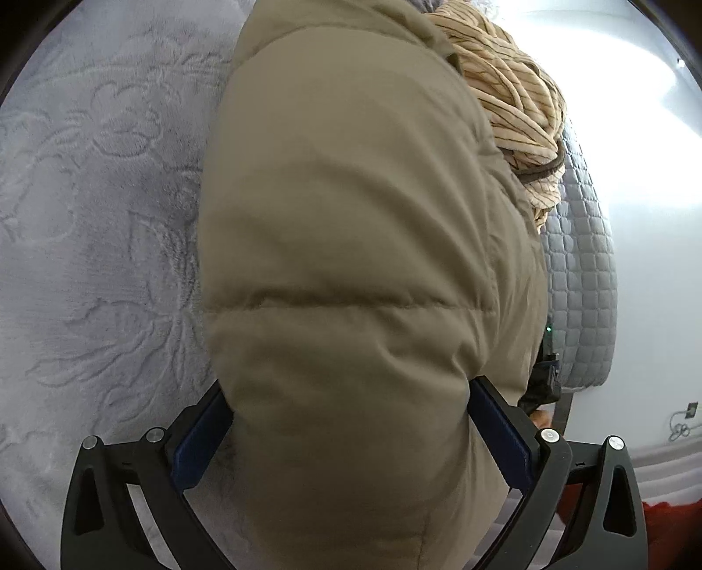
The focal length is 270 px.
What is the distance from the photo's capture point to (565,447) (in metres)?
0.056

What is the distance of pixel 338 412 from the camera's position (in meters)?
0.073

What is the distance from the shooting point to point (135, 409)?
2.97 inches

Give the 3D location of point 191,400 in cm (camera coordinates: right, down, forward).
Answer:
(-7.2, 4.5, 10.0)

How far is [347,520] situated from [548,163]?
1.937 feet

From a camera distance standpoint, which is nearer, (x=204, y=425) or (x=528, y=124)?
(x=204, y=425)

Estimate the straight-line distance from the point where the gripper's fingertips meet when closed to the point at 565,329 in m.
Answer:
1.046

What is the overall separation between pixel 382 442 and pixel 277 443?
34mm

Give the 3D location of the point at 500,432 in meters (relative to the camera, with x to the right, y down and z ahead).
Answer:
(0.051, 0.046, 0.076)

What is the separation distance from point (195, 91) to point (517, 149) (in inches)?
18.58

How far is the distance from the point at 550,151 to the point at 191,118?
1.813 feet

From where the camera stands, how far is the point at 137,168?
0.071m

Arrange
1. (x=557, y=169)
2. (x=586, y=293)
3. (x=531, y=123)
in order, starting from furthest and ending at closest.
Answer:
(x=586, y=293), (x=557, y=169), (x=531, y=123)

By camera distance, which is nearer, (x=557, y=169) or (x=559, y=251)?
(x=557, y=169)

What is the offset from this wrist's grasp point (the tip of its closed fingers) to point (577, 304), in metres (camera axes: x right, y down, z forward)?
(0.849, -0.012, 0.642)

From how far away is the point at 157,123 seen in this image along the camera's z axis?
0.231 ft

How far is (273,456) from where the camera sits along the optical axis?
0.260 ft

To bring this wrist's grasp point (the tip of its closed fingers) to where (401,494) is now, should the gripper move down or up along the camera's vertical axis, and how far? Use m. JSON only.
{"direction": "down", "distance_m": 0.033}

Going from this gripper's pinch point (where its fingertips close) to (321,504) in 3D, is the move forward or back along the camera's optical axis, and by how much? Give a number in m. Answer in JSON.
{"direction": "back", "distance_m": 0.055}

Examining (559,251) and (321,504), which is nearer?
(321,504)

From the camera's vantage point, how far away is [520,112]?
305 millimetres

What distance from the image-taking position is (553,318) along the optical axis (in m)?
0.813

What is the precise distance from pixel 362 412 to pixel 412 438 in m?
0.019

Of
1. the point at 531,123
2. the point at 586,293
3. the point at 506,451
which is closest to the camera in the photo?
the point at 506,451

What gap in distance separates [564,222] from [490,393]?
1.084 meters

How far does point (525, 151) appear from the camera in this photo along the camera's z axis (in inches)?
13.77

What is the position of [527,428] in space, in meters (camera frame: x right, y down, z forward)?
(0.058, 0.043, 0.069)
